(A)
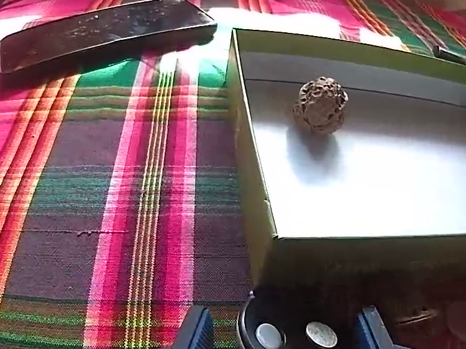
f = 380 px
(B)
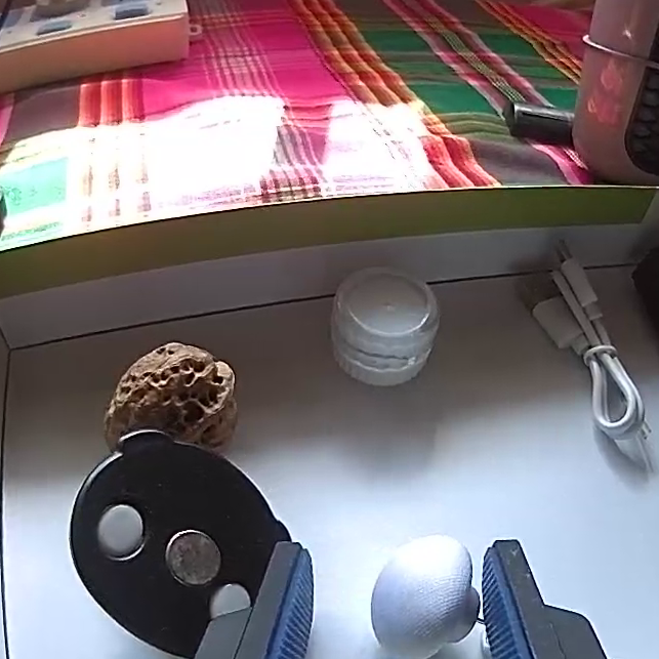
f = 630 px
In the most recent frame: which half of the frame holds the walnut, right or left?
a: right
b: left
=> b: left
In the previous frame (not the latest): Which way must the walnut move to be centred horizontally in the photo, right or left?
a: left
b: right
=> a: left
